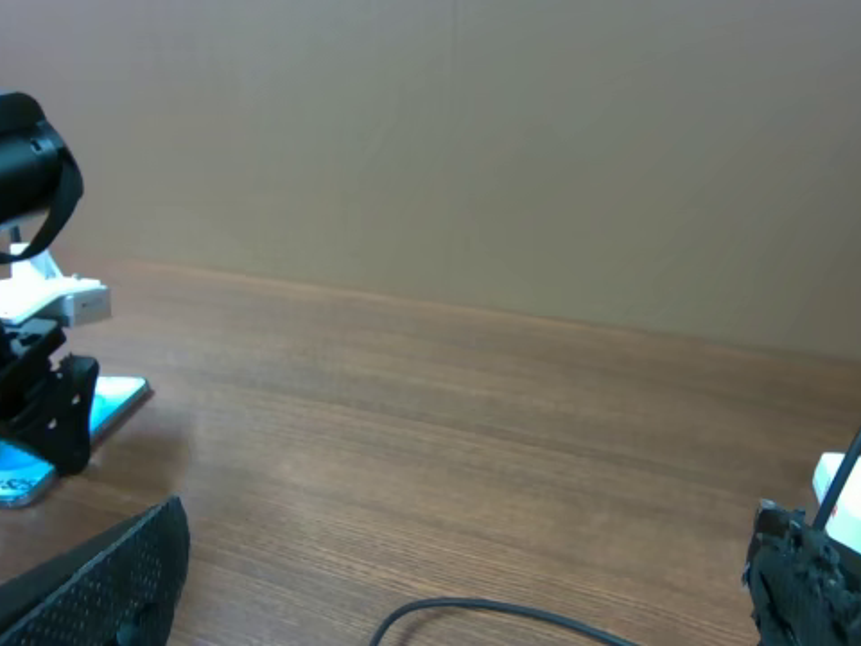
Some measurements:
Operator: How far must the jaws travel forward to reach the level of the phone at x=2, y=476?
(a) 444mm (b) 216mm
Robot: (b)
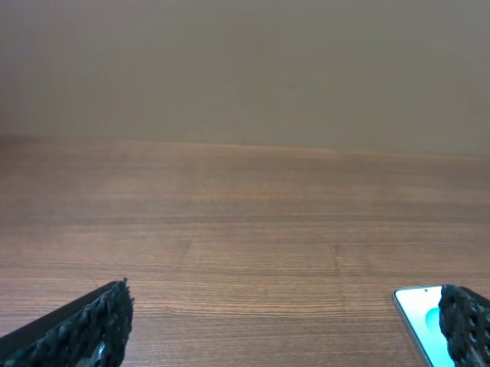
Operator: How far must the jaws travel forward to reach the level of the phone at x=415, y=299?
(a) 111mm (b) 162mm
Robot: (b)
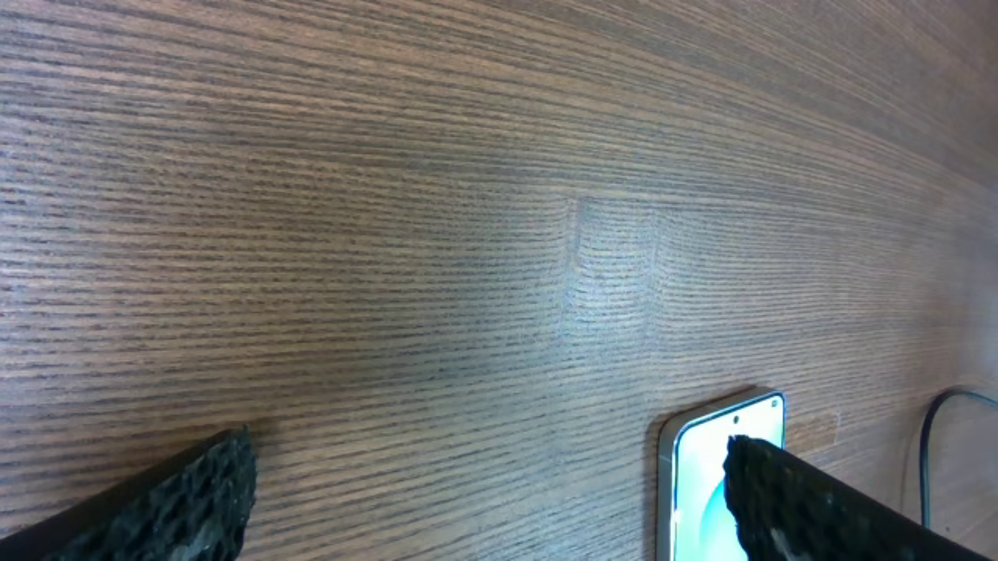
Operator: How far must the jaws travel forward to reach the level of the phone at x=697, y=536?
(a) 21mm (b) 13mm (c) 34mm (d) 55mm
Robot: (d)
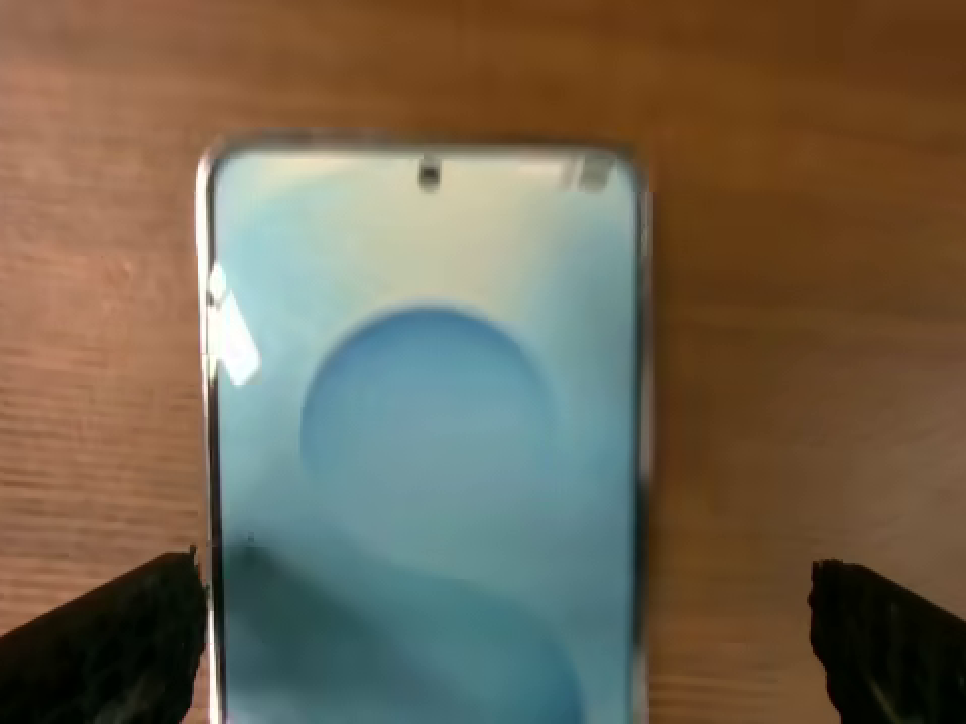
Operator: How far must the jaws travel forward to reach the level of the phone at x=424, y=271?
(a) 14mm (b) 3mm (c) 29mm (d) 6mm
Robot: (c)
